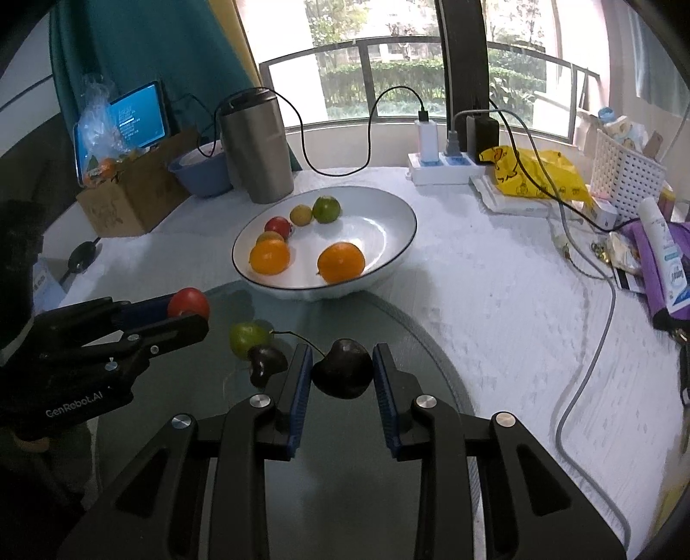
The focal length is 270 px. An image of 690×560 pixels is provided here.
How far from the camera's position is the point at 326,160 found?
188.1 cm

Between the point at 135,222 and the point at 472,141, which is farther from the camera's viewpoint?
the point at 135,222

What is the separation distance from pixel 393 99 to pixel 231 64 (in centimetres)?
163.5

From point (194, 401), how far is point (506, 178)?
1.251ft

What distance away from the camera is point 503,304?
182 millimetres

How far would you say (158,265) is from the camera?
30.8cm

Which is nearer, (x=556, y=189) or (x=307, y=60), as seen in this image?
(x=556, y=189)

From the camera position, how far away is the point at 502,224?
251 mm

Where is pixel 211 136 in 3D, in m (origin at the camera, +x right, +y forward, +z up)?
(-0.299, 0.495, 0.334)

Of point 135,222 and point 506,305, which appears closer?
point 506,305

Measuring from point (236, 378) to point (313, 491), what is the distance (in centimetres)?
9.8

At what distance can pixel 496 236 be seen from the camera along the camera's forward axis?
0.784ft

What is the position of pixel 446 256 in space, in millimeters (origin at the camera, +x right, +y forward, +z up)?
(98, 233, 23)

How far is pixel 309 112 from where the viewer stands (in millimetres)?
1690

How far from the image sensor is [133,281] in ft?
0.964

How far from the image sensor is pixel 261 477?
0.177 feet

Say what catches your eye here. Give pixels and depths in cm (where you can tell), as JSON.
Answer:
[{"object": "green fruit", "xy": [248, 338], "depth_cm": 17.3}, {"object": "dark plum", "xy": [342, 374], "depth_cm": 10.5}, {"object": "white bowl", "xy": [388, 262]}]

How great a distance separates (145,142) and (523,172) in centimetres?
66.8
